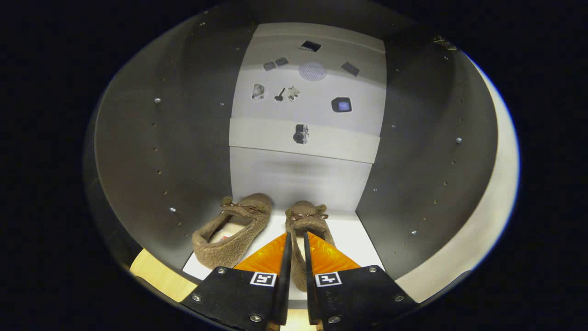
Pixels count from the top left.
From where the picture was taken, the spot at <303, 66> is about twenty-six centimetres away.
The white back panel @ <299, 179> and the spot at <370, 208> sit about nineteen centimetres from each other.
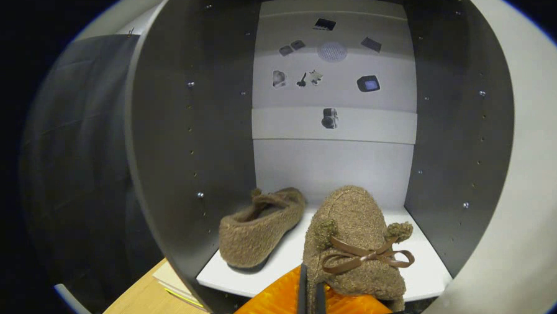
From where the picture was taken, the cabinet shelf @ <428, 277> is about sixteen centimetres away.
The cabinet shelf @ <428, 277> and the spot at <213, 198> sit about thirty-three centimetres from each other.
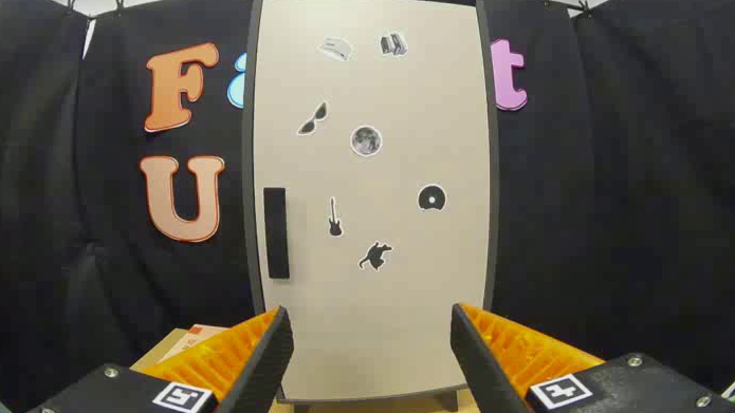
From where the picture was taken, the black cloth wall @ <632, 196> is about eighty-seven centimetres away.
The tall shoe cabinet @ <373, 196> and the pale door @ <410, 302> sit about nineteen centimetres from each other.
